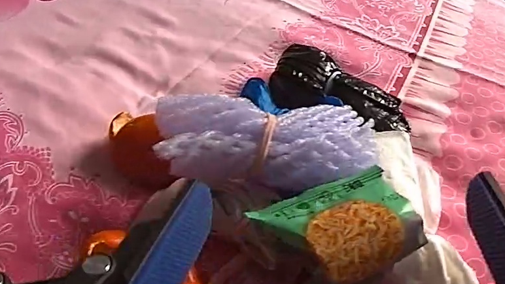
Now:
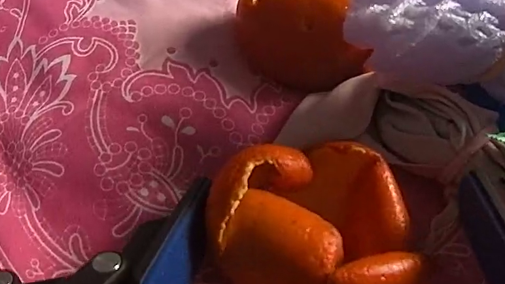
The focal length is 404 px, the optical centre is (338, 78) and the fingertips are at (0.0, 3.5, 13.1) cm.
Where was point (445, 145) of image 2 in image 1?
[230, 220]
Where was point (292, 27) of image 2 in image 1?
[139, 149]
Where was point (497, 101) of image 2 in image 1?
[271, 186]
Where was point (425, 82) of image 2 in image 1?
[215, 181]
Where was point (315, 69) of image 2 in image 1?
[160, 173]
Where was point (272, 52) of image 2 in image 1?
[130, 165]
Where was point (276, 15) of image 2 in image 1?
[129, 141]
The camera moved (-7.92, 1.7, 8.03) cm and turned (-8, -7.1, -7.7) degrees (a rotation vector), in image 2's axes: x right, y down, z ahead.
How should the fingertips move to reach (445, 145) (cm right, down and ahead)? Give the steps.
Match in image 1: (230, 220)
Lens distortion: too large to triangulate
Depth by eye: about 14.1 cm
Right of the camera: about 3.9 cm
Down from the camera: about 2.4 cm
Offset = (right, down, depth) - fingertips = (3.9, 2.4, 14.1) - (0.0, 3.5, 13.1) = (3.9, -1.1, 1.0) cm
If I closed now, would that point be between the fingertips? maybe
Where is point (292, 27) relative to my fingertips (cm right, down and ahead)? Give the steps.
Match in image 1: (139, 149)
Lens distortion: too large to triangulate
Depth by eye: about 16.2 cm
Right of the camera = (x - centre x) * depth / focal length = (292 - 338) * 16.2 / 404 = -1.8 cm
Down from the camera = (y - centre y) * depth / focal length = (27 - 78) * 16.2 / 404 = -2.0 cm
Offset = (right, down, depth) - fingertips = (-1.8, -2.0, 16.2) - (0.0, 3.5, 13.1) = (-1.8, -5.5, 3.1) cm
If I closed now, would that point be between the fingertips? no
